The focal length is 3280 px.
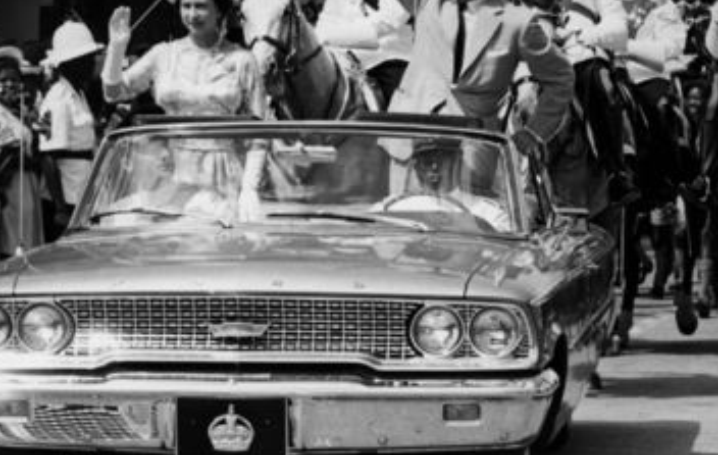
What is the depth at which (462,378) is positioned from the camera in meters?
11.2

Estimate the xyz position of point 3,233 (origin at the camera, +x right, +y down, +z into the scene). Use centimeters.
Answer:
(-210, 4, 1936)

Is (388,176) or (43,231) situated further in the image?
(43,231)

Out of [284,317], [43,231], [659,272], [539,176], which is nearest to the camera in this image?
[284,317]

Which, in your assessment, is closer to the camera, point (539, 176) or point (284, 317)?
point (284, 317)

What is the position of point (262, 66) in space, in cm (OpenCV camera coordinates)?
(-44, -74, 1501)

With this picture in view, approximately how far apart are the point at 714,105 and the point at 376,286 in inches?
364

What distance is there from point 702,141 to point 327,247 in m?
9.05

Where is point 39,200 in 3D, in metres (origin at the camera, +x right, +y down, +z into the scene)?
(-1.87, -0.15, 19.14)

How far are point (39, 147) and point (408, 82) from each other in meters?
4.23

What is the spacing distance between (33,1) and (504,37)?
13.1 meters

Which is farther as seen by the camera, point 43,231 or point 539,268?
point 43,231

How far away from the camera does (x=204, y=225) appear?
12368 mm

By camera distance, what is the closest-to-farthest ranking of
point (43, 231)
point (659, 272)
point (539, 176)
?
point (539, 176), point (43, 231), point (659, 272)

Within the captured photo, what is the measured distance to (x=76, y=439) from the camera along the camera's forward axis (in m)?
11.2

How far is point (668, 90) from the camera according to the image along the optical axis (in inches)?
812

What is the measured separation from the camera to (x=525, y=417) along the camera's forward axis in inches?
443

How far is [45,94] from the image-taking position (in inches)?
772

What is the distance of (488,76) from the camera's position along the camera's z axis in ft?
49.6

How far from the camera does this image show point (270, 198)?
494 inches

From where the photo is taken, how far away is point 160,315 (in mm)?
11296

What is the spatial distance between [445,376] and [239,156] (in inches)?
70.2

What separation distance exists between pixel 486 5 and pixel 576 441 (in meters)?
2.10
